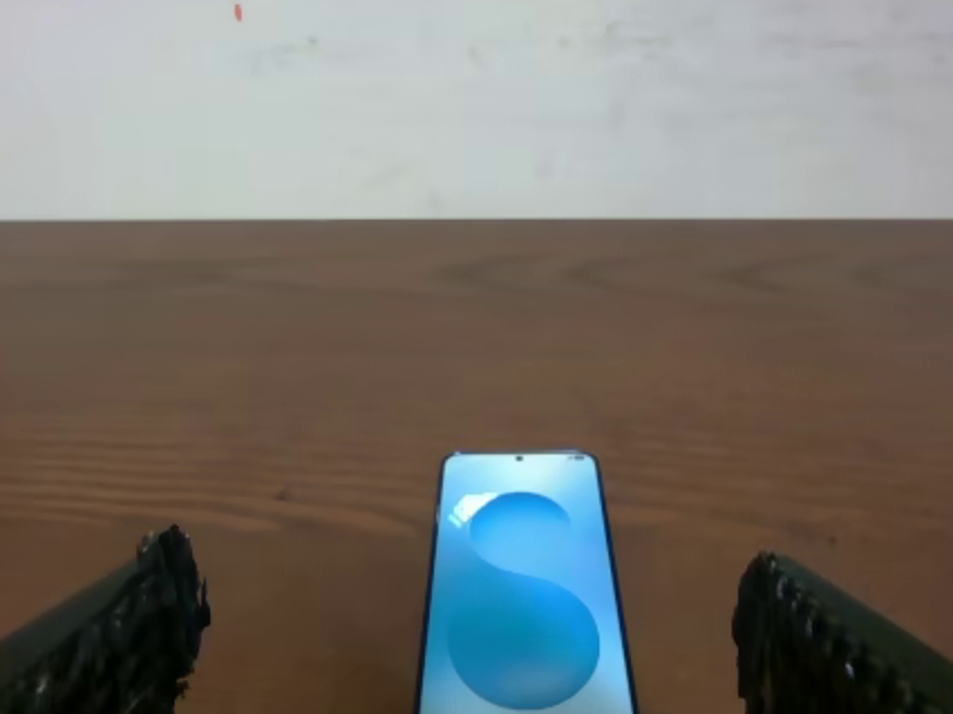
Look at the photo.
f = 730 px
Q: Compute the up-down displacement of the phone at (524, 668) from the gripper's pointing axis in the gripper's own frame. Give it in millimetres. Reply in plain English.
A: You need 148 mm down.
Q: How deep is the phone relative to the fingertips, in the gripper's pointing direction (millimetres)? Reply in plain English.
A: Looks like 109 mm.
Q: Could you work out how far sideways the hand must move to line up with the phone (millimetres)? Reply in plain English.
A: It comes to 21 mm to the right.
